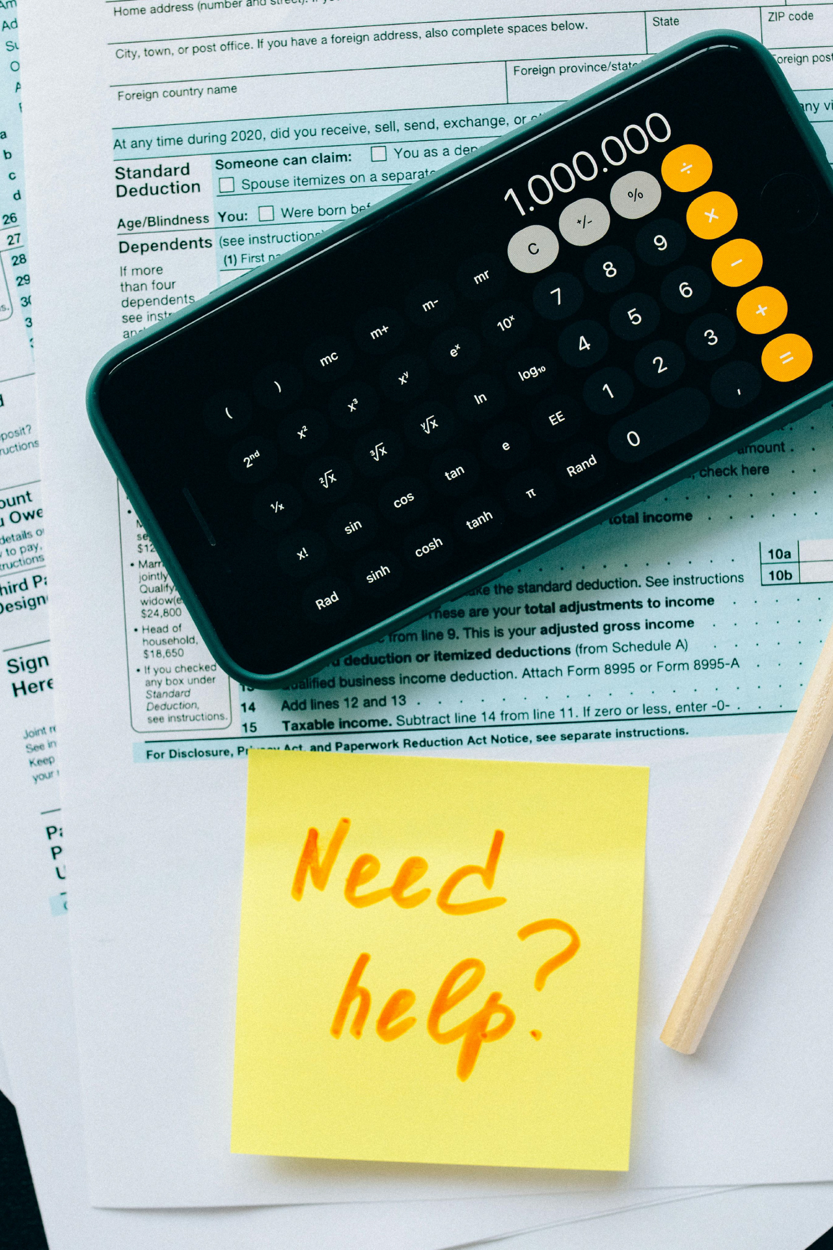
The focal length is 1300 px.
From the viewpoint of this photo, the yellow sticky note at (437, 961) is 24.5 centimeters away.
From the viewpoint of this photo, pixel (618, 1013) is 24.5 centimeters away.
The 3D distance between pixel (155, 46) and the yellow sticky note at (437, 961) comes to 18.1 centimeters.
